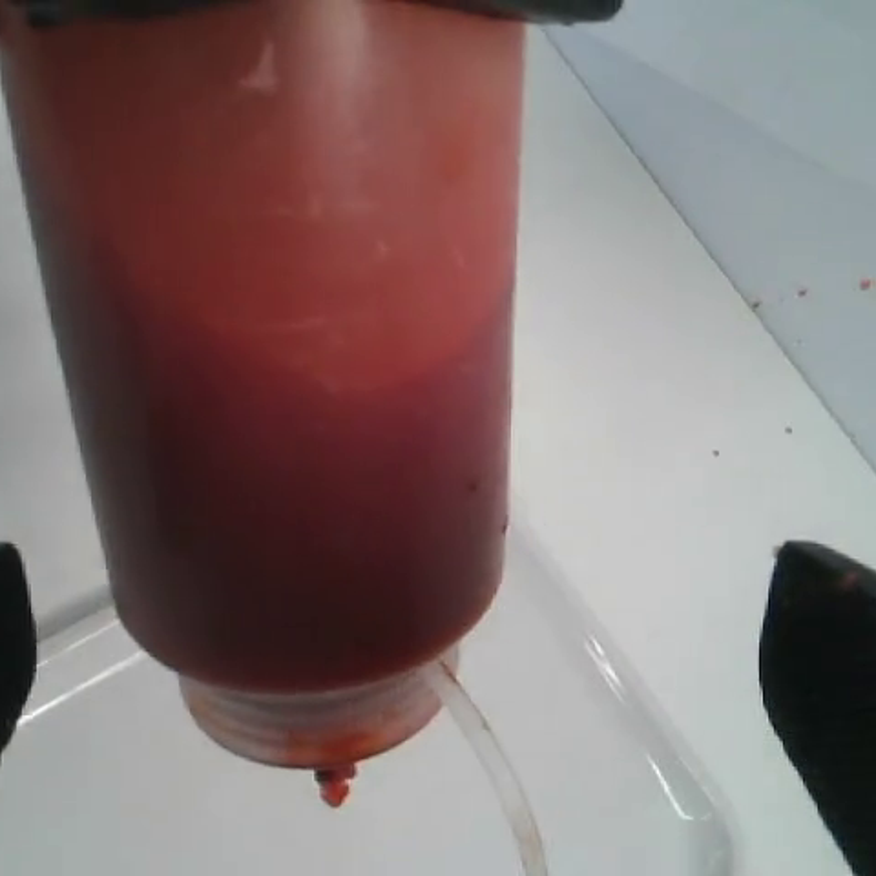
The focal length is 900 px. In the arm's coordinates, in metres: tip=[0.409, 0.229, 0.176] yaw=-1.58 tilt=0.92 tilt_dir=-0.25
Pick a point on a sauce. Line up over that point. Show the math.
Sauce: pixel (311, 546)
Going straight down, the gripper lands at: (176, 810)
Offset right in the picture ≈ -0.018 m (as if seen from straight overhead; perspective puts the point's pixel right of the landing spot)
Offset up in the picture ≈ 0.004 m
Picture right, in the arm's axes = (cos(yaw), sin(yaw)) = (cos(-1.58), sin(-1.58)) = (-0.009, -1.000)
Picture up, in the arm's axes = (-sin(yaw), cos(yaw)) = (1.000, -0.009)
Move = offset right × picture right + offset up × picture up = -0.018 × (-0.009, -1.000) + 0.004 × (1.000, -0.009) = (0.004, 0.018) m
Goal = tip + move = (0.409, 0.229) + (0.004, 0.018) = (0.413, 0.247) m
Length of the move = √(0.004² + 0.018²) = 0.018 m
Lined up already (within 0.02 m)? 0.018 < 0.02, so yes
